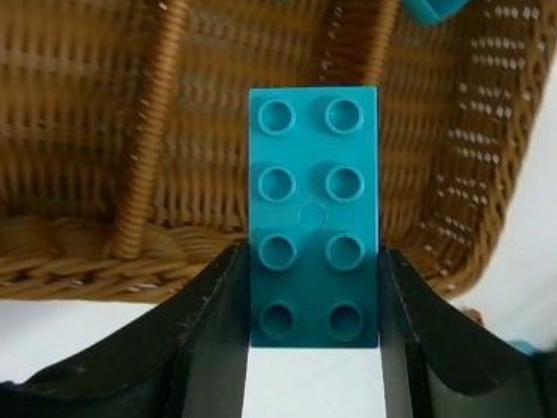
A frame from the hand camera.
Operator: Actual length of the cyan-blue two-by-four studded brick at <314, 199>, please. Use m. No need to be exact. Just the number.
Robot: 0.06
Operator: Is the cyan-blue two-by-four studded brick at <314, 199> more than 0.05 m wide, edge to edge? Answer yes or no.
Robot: no
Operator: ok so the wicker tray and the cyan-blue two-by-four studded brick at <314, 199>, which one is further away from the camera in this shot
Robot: wicker tray
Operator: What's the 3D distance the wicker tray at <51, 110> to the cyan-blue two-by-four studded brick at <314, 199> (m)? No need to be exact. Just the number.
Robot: 0.16
